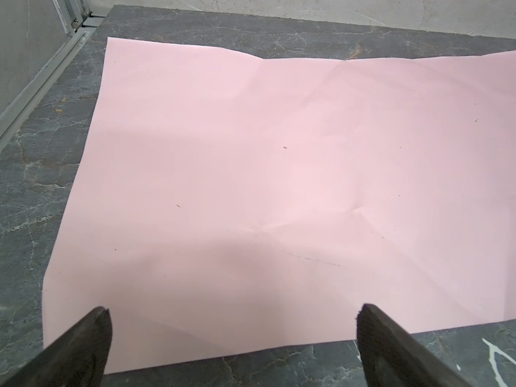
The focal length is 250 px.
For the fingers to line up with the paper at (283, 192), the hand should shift 0.040 m right.
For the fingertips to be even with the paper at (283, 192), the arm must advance 0.108 m.
